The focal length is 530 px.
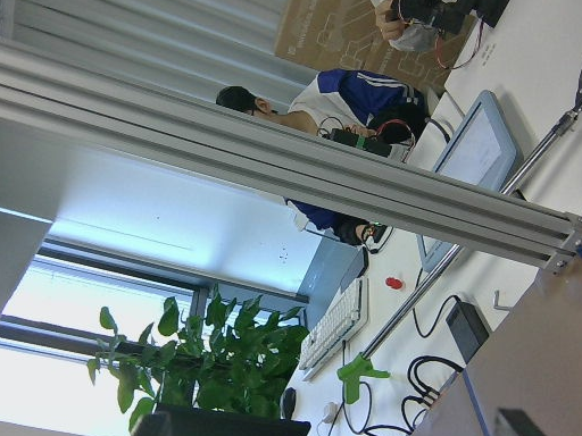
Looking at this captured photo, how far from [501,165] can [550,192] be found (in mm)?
97

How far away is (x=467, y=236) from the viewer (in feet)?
1.819

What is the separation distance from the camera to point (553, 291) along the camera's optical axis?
1.951 ft

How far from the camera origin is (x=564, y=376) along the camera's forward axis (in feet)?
1.797

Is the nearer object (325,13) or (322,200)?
(322,200)

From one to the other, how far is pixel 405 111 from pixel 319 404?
82.4cm

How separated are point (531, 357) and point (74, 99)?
1.803 feet

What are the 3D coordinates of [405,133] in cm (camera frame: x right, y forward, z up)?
(28.6, 133.1, 21.2)

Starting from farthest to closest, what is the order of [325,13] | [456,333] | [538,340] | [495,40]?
[325,13] → [495,40] → [456,333] → [538,340]

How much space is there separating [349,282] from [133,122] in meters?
1.026

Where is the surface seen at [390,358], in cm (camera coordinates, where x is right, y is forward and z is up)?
(20.7, 109.6, -29.3)

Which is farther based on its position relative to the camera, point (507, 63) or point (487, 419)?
point (507, 63)

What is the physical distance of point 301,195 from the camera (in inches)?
20.52

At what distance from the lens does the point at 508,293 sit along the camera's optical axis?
78.7 centimetres

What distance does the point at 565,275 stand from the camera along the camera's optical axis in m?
0.581

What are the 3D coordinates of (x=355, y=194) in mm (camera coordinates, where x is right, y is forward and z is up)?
(63, 521, 23)

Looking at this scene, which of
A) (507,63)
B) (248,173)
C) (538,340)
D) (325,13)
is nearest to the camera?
(248,173)

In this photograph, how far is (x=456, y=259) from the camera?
95.5 cm

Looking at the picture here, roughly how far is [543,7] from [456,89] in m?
0.265

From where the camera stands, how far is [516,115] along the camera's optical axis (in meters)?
0.899

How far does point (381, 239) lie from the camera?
1.319 metres

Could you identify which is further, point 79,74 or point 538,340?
point 538,340
